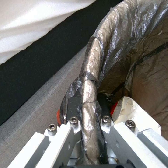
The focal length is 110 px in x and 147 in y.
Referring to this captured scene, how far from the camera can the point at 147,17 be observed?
0.15 metres

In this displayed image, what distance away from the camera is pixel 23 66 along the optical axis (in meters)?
0.30

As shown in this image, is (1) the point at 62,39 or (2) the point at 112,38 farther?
(1) the point at 62,39

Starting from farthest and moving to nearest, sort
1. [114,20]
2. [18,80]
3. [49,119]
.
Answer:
[49,119] → [18,80] → [114,20]

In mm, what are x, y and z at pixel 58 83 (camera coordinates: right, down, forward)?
(-94, -2, 400)

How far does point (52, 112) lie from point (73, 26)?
0.24 m

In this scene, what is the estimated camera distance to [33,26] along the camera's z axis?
10.12 inches

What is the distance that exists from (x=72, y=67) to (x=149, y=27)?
31.2 centimetres

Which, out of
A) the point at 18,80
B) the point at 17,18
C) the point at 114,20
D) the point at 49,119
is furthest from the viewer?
the point at 49,119

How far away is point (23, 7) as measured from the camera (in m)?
0.22

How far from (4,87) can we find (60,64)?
0.600ft

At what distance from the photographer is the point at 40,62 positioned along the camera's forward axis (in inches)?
13.16

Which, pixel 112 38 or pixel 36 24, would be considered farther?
pixel 36 24

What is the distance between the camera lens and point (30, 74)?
324 mm

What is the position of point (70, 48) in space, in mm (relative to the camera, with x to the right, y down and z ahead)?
(-49, -98, 415)

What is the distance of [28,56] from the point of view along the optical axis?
0.30 m

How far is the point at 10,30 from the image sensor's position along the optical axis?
22.3 centimetres

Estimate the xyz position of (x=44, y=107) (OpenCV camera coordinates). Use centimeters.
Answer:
(-13.4, 6.0, 37.5)

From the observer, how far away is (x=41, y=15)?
0.846ft

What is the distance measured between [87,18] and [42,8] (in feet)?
0.69

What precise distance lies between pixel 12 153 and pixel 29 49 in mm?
247

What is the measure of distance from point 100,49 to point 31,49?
0.784 ft
